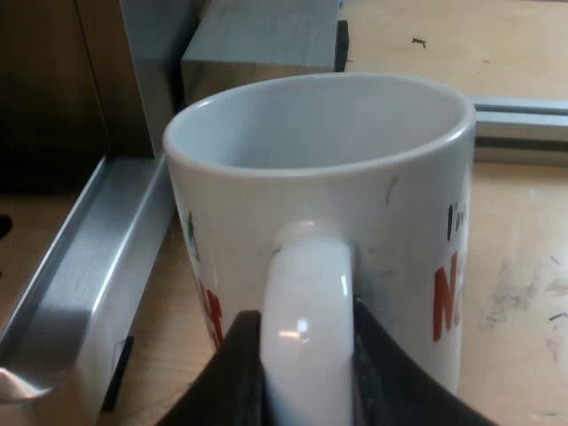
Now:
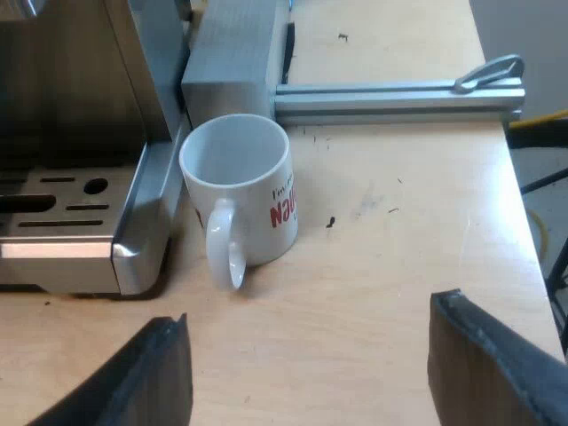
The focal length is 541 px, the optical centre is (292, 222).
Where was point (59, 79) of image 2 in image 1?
out of view
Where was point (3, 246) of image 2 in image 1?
out of view
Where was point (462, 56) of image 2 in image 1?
out of view
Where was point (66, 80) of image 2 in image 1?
out of view
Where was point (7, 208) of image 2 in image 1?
out of view
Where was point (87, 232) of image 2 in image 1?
out of view
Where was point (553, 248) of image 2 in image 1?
out of view
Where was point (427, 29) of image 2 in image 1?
[539, 42]
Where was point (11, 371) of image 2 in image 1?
out of view
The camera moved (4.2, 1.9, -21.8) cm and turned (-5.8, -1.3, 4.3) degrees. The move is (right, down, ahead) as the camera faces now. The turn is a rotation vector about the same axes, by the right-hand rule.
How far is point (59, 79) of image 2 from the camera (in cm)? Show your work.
Same point in image 1: out of view, so can't triangulate
Estimated depth ≈ 43.0 cm
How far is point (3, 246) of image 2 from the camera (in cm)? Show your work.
Same point in image 1: out of view, so can't triangulate
Estimated depth ≈ 40.4 cm
